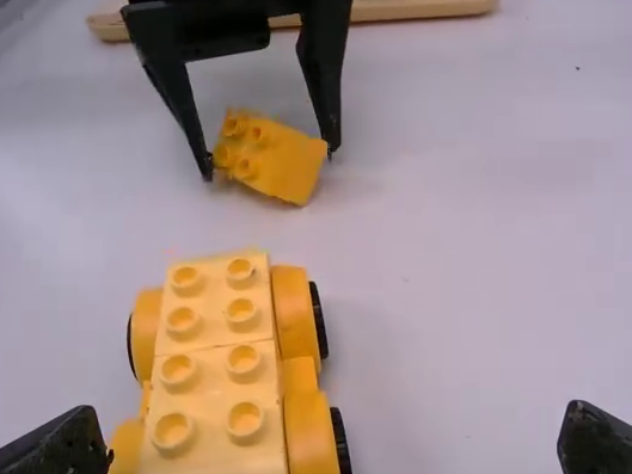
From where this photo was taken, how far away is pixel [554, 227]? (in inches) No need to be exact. Around 8 in
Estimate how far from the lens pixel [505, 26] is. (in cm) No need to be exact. Around 41 cm
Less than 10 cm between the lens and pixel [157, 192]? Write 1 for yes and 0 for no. 0
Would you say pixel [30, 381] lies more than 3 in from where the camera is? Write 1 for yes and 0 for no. 1
